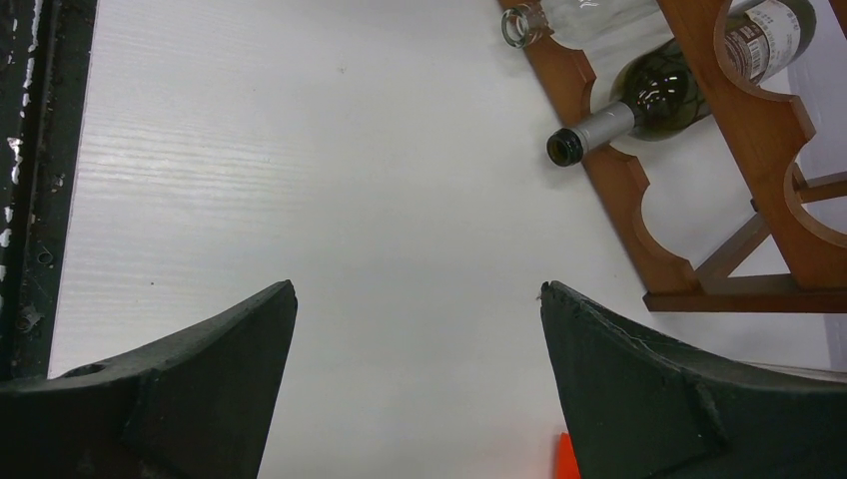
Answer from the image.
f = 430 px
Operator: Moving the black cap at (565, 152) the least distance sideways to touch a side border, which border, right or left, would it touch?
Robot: Right
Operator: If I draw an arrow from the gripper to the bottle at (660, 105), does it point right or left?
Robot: Right
